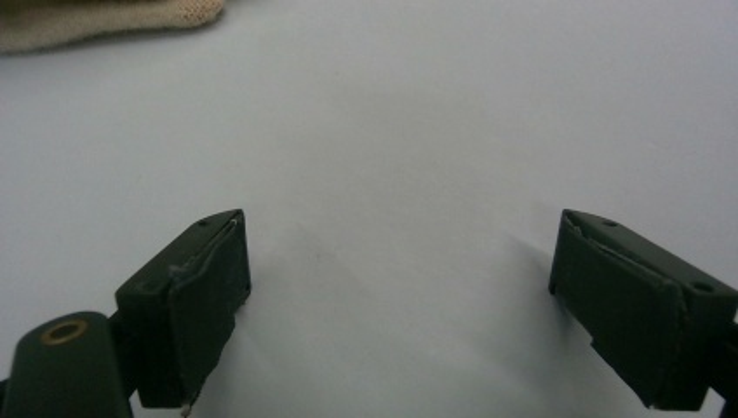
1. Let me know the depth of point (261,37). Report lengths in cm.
15.0
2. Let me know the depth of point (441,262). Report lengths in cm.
10.5
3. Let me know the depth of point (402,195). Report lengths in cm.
11.5
